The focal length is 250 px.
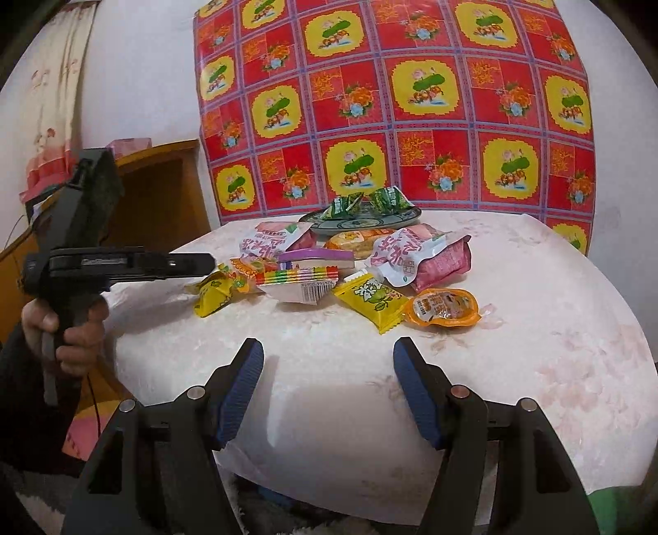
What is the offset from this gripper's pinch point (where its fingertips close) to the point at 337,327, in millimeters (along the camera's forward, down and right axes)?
(27, -4, 4)

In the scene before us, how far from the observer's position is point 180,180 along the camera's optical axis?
1.756ft

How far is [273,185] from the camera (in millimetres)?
510

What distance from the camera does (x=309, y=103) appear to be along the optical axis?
0.400m

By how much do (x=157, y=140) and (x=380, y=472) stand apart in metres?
0.881

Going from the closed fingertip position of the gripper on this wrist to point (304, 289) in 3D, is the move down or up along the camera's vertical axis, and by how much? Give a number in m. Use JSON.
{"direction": "up", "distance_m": 0.028}

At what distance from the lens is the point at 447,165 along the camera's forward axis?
37.5 cm

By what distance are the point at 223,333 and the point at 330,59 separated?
48.5 cm

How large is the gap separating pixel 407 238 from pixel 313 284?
3.30 inches

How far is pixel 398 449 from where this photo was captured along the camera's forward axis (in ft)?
0.258

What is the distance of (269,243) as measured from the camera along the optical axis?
24.8 centimetres

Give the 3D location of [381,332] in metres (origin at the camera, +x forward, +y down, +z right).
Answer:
(0.143, 0.033, 0.030)

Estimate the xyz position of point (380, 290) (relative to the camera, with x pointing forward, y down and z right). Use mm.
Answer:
(155, 9, 31)

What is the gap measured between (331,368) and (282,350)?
34 mm

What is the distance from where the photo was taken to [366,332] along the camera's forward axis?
146 millimetres

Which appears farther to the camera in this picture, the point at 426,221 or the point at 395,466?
the point at 426,221

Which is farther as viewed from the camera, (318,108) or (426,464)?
(318,108)

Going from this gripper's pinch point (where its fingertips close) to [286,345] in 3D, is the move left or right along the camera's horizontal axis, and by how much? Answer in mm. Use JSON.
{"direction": "left", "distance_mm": 27}

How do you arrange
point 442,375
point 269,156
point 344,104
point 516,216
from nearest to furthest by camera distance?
1. point 442,375
2. point 516,216
3. point 344,104
4. point 269,156

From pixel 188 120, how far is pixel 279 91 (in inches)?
11.36

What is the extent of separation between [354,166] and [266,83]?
26.6 centimetres

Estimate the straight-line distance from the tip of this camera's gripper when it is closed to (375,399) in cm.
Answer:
3.8

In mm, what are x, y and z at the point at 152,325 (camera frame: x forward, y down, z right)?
(185, 45, -160)

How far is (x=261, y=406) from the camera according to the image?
10.7cm

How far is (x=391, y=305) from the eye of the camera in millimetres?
148

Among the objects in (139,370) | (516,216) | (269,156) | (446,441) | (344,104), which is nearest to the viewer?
(446,441)

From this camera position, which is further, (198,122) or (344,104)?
(198,122)
